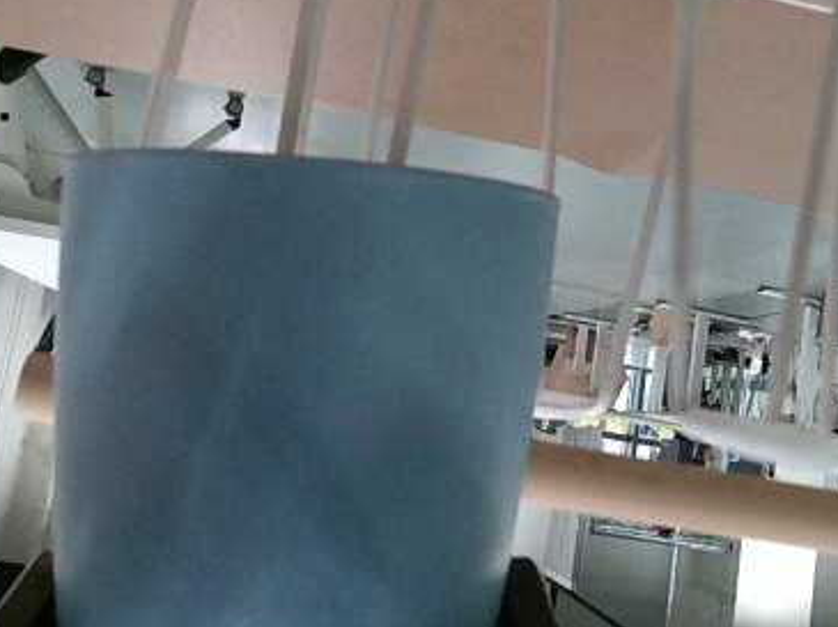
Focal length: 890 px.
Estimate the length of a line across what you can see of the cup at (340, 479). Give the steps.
Physical size ≈ 6.2 cm
Endpoints: (57, 468), (520, 486)
Size in the image = √((520 − 57)² + (486 − 468)²) = 463 px
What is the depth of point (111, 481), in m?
0.11
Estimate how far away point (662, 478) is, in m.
0.18
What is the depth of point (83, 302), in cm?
11.2
